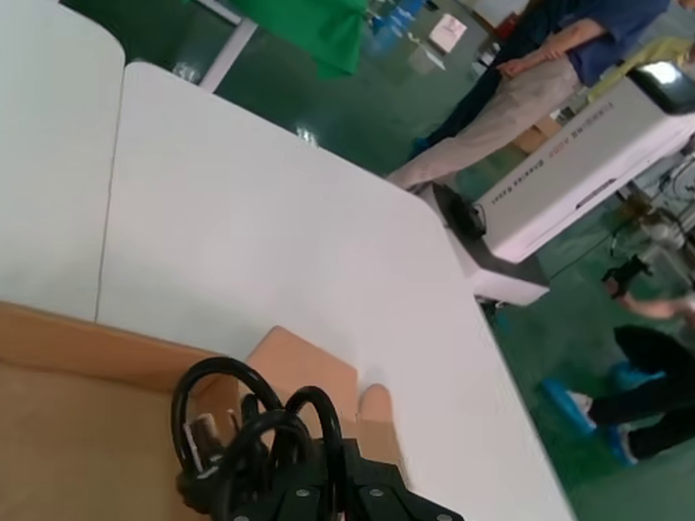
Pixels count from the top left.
How much distance lies between the point at (x=466, y=247) and the brown box floor at pixel (x=31, y=478), point to point?
184 cm
What's the depth to the point at (x=561, y=139)?
209 cm
